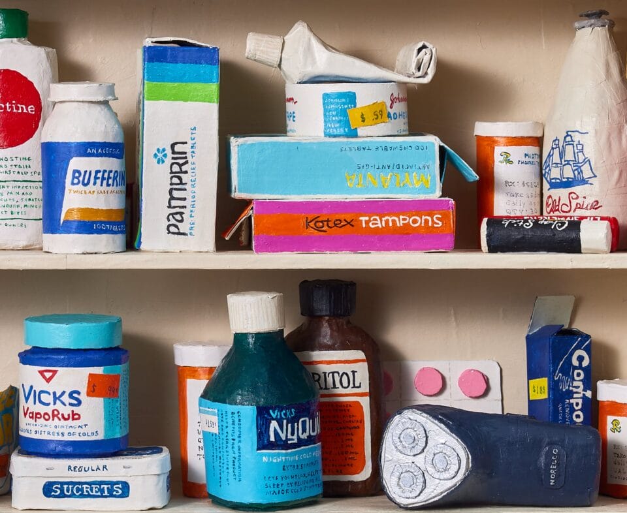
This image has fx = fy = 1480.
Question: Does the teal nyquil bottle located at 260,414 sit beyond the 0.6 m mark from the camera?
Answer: yes

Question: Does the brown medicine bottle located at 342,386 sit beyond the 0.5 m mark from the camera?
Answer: yes

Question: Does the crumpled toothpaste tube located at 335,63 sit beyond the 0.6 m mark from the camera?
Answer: yes

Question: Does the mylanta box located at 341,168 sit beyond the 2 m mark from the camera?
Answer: no

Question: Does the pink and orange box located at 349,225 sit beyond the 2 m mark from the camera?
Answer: no

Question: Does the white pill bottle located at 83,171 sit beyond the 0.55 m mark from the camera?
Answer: yes

